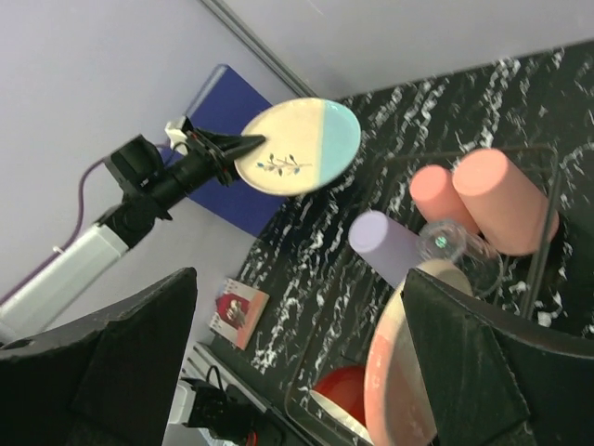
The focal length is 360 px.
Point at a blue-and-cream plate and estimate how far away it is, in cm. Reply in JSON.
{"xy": [312, 134], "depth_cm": 59.9}
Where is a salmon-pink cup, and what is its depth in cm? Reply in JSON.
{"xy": [504, 202], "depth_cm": 39.1}
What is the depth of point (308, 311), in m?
0.698
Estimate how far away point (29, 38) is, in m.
0.649
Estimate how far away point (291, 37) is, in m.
0.853
